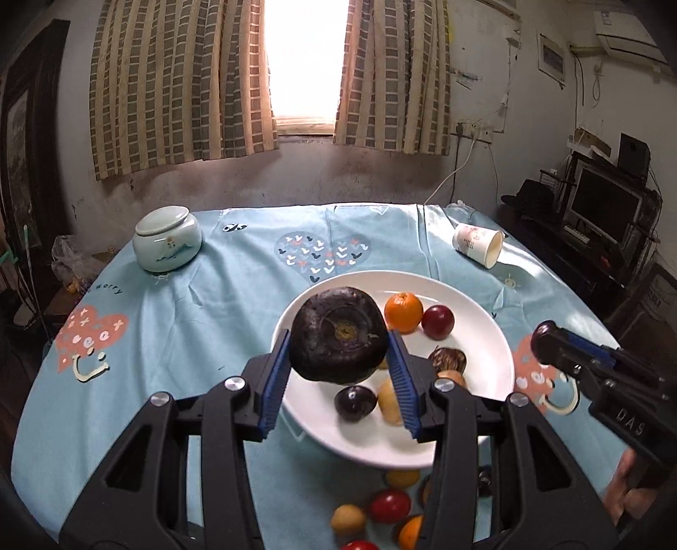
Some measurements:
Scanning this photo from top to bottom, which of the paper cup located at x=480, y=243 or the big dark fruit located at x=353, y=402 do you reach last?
The big dark fruit.
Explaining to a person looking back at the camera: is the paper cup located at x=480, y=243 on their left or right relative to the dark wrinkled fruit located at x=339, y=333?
Left.
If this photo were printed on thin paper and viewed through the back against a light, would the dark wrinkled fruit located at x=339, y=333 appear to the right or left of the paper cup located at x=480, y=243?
Right.
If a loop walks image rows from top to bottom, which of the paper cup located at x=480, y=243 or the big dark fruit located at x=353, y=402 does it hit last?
The big dark fruit.
